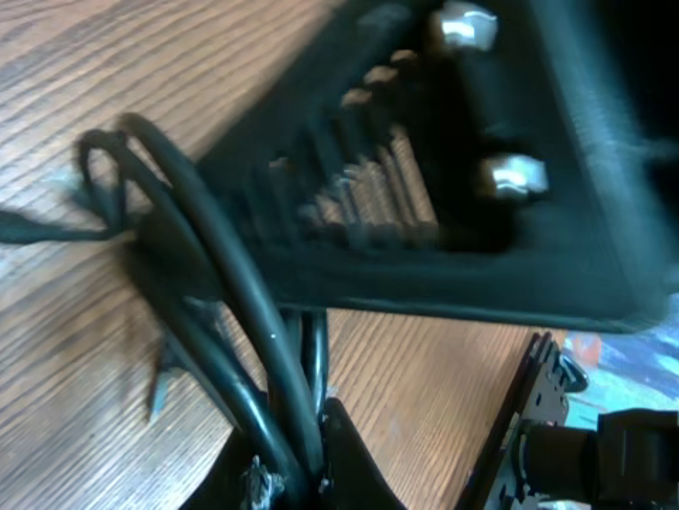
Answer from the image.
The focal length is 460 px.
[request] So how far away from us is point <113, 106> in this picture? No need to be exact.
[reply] 28 centimeters
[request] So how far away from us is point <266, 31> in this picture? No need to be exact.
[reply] 37 centimeters
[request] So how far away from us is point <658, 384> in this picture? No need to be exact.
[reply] 102 centimeters
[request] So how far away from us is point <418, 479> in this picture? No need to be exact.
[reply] 39 centimeters
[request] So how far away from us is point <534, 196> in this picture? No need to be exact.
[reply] 6 centimeters
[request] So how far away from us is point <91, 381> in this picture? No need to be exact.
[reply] 24 centimeters
